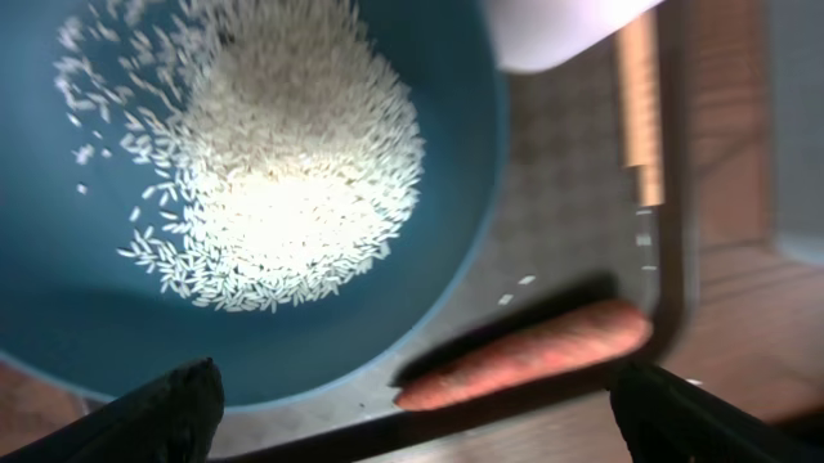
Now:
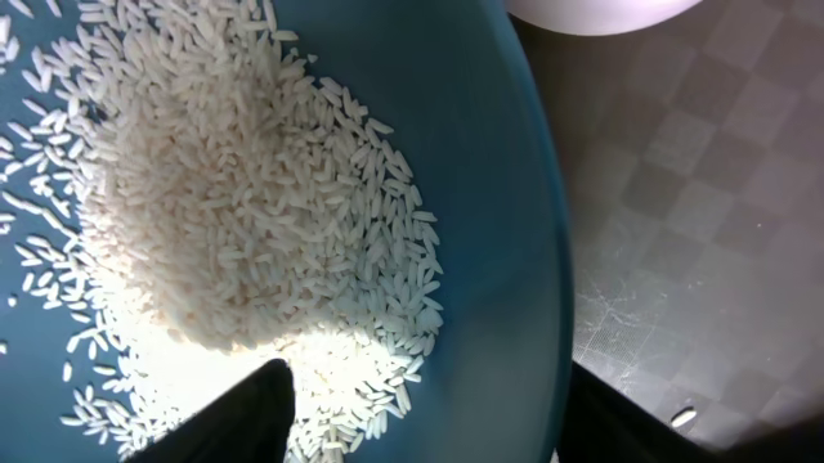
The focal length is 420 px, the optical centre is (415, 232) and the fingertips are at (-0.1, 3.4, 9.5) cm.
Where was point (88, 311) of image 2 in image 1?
[170, 169]
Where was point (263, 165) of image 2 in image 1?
[339, 94]
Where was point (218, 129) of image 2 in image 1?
[317, 68]
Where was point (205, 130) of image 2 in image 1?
[309, 67]
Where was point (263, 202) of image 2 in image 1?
[334, 114]
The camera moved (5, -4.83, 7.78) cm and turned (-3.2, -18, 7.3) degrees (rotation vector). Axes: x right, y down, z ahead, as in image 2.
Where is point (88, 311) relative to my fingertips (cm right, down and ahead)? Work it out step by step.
Match in image 1: (170, 169)
Lens distortion: small
With the camera's turn undone = (170, 169) rotated by (3.2, 18, -7.3) degrees = (316, 174)
Shift in x = 316 - 88 = 228 px
Pixels from centre = 316 - 415 = -99 px
Depth = (focal length * move right - pixels from centre * move ahead) / shift = (420 * 5 - (-99) * 7.78) / 228 = (2100 - (-770.22)) / 228 = 2870.22 / 228 = 12.6 cm
Right of the camera: about -10.0 cm
Down from the camera: about 2.4 cm
Offset = (right, down, depth) - fingertips = (-10.0, 2.4, 12.6) - (-0.1, 3.4, 9.5) = (-9.9, -1.0, 3.1) cm
Between the fingers? no
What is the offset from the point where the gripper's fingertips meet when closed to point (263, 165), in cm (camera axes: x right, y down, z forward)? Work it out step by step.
Match in image 1: (339, 94)
Lens distortion: small
With the camera's turn undone = (339, 94) rotated by (3.2, 18, -7.3) degrees = (453, 72)
Shift in x = 453 - 263 = 190 px
Pixels from centre = 453 - 415 = 38 px
Depth = (focal length * move right - pixels from centre * move ahead) / shift = (420 * 5 - 38 * 7.78) / 190 = (2100 - 295.64) / 190 = 1804.36 / 190 = 9.5 cm
Right of the camera = (x - centre x) * depth / focal length = (263 - 415) * 9.5 / 420 = -3.4 cm
Down from the camera = (y - centre y) * depth / focal length = (165 - 232) * 9.5 / 420 = -1.5 cm
Offset = (right, down, depth) - fingertips = (-3.4, -1.5, 9.5) - (-0.1, 3.4, 9.5) = (-3.3, -4.9, 0.0) cm
Between the fingers? no
